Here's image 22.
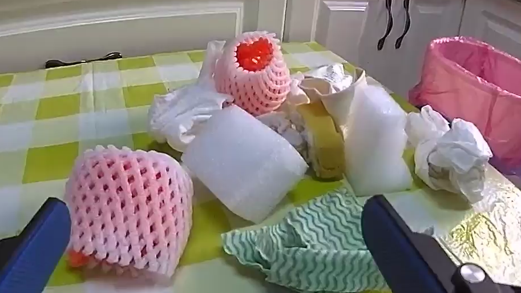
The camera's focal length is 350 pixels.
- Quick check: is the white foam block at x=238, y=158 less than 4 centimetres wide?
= No
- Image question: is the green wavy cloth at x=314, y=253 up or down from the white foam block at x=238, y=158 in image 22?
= down
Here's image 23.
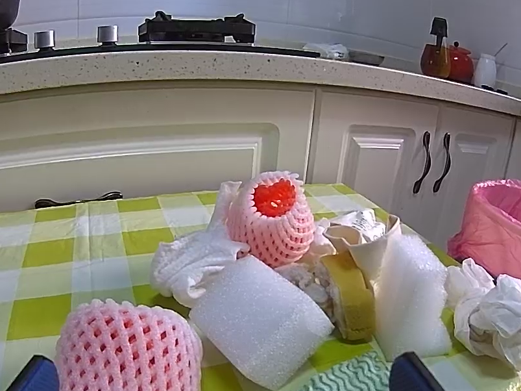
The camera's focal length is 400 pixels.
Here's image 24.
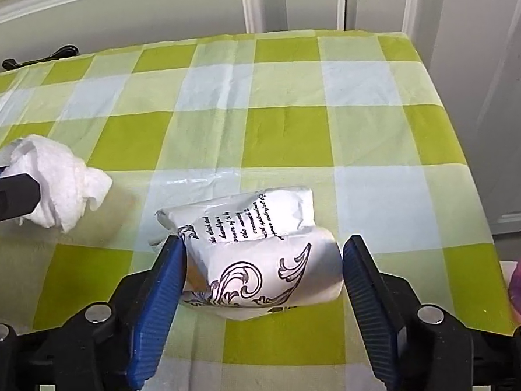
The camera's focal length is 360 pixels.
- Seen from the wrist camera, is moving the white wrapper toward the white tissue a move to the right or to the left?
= left
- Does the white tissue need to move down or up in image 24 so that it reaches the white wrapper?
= down
